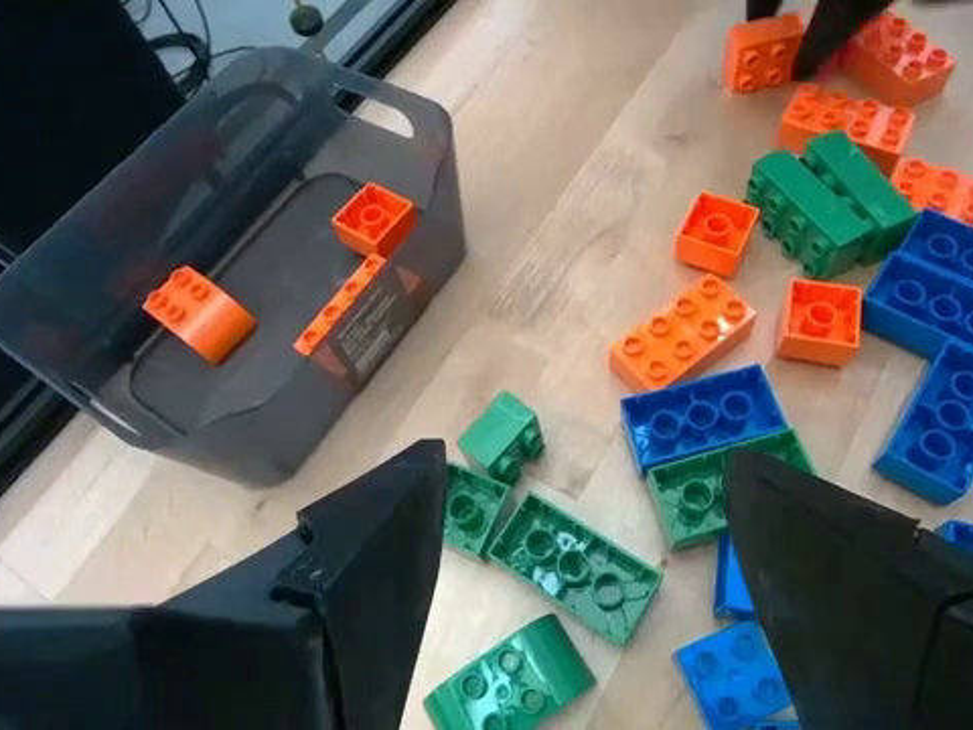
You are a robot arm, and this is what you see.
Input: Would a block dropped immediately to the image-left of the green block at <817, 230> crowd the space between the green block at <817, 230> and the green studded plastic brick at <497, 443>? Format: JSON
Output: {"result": "yes"}
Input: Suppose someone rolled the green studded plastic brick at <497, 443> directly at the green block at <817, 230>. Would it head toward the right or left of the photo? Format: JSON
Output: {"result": "right"}
